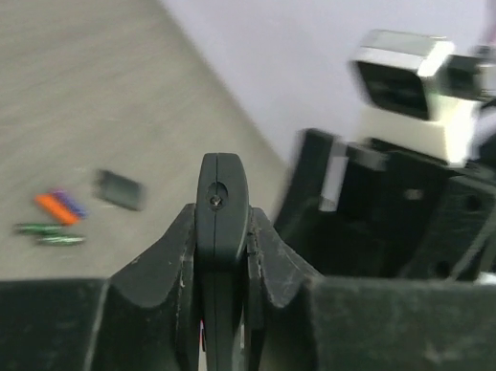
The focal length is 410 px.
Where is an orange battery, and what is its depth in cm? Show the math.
Location: (49, 203)
Edges: (38, 195), (73, 223)
Apparent size = sqrt((73 - 38)**2 + (223 - 195)**2) = 45 px
Physical size ~ 4.5 cm
Depth = focal length * physical size / apparent size = 410 * 4.5 / 45 = 41.0 cm
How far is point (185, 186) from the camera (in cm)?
57.9
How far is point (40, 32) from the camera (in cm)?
51.5
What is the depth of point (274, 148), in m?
0.806
